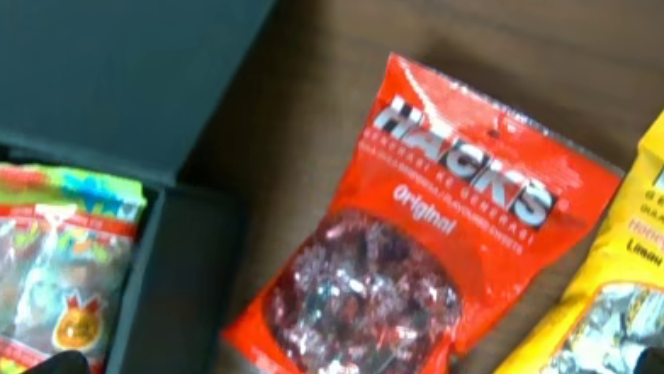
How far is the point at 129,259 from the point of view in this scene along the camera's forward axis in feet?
0.977

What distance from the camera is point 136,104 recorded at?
235 mm

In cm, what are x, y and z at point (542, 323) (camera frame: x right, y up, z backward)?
(9.2, -5.9, -23.5)

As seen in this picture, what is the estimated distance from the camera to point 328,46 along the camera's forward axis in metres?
0.290

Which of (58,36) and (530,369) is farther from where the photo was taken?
(58,36)

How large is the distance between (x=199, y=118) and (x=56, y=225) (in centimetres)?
12.3

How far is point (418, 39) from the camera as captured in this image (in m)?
0.278

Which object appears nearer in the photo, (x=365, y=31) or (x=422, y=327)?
(x=422, y=327)

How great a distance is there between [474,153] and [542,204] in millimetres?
37

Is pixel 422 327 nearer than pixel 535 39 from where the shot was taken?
Yes

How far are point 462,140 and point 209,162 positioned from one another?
0.445ft

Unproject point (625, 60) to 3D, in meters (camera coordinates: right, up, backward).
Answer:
(0.138, 0.059, -0.252)

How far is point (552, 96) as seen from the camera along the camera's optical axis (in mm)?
259

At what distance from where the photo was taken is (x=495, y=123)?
0.242 meters

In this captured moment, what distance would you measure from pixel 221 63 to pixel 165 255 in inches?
3.34

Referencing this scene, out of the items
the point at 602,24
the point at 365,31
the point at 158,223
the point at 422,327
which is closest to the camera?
the point at 158,223

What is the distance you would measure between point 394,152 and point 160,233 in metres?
0.106

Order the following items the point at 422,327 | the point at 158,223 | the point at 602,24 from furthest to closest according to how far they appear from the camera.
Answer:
the point at 602,24
the point at 422,327
the point at 158,223

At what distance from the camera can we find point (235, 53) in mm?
243

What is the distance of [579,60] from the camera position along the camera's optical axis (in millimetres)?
257

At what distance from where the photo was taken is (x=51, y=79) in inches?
9.82

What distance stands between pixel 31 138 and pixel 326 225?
0.428ft

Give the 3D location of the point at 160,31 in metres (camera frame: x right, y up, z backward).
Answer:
(-0.079, 0.071, -0.257)
